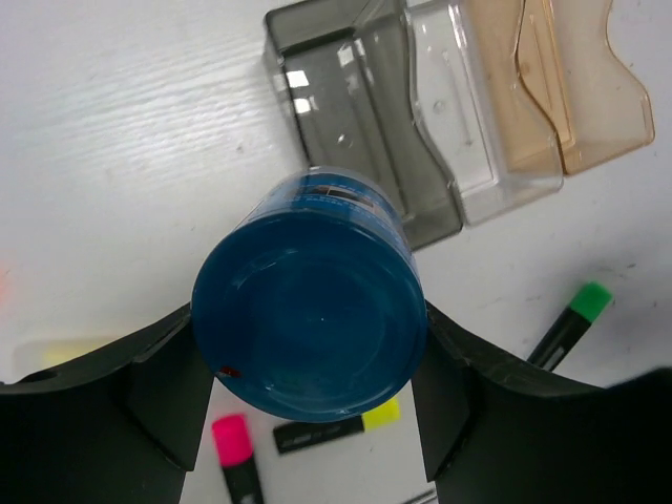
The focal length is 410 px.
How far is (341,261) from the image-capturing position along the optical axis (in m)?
0.103

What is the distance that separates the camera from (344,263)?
0.103 m

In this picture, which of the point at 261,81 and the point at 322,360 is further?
the point at 261,81

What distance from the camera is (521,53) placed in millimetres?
329

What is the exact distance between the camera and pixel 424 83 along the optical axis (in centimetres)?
31.6

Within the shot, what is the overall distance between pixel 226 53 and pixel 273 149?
71 millimetres

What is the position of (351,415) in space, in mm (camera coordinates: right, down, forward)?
(7, 46, 119)

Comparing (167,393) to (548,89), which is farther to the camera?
(548,89)

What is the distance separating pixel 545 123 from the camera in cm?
34.5

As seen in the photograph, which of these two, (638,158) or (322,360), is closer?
(322,360)

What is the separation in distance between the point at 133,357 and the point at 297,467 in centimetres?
30.5

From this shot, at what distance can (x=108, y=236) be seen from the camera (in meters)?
0.284

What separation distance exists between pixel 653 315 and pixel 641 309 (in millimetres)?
19

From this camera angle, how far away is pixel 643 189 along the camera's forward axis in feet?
1.244

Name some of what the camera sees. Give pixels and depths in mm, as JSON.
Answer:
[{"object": "small blue round roll", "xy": [310, 309], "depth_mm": 108}, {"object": "dark grey bin", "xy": [347, 96], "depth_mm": 304}]

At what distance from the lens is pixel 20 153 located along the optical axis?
263mm

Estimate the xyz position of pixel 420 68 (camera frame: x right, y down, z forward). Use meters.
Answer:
(0.071, -0.143, 0.313)

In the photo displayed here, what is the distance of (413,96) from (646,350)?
0.353 metres
